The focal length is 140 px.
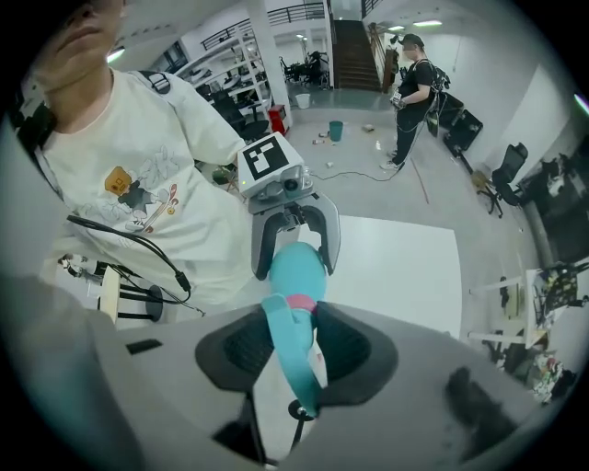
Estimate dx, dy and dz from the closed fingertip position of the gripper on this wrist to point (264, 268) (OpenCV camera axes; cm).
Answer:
(-3.7, -0.9, 7.5)

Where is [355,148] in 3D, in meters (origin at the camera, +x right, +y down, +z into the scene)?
(0.934, -1.401, 1.915)

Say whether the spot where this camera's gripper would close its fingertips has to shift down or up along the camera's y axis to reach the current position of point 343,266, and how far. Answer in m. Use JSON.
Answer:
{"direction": "down", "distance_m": 0.076}

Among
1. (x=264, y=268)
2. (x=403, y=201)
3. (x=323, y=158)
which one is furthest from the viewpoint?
(x=323, y=158)

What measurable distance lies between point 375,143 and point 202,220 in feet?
9.053

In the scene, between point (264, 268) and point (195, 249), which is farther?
point (195, 249)

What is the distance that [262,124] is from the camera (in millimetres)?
1726

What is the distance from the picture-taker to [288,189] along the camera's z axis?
0.586 ft

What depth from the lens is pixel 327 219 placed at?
17.5 centimetres

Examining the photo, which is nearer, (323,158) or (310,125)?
(323,158)

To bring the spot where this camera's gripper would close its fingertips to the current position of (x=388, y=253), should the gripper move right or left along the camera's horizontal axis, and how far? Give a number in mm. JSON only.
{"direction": "right", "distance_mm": 409}

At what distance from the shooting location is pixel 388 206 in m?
1.470

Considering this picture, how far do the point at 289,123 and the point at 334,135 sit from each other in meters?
1.014

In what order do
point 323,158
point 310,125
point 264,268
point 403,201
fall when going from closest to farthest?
point 264,268, point 403,201, point 323,158, point 310,125

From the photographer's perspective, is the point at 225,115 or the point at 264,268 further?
the point at 225,115

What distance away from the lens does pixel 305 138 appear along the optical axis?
7.090 feet

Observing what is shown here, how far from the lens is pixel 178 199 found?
0.233m

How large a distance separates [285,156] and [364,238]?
544 millimetres

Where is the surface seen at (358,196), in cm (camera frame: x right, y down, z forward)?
(74.3, -48.0, 157.5)

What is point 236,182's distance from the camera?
6.132 feet

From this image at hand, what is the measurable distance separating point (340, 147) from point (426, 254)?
209.7cm

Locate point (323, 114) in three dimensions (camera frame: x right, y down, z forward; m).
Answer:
(0.576, -2.684, 2.463)

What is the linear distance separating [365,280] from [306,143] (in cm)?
236.5

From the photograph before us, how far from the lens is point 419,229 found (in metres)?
0.554

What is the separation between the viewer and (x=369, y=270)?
1.750ft

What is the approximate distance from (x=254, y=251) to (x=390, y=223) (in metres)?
0.659

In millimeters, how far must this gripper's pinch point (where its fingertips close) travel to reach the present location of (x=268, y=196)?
135
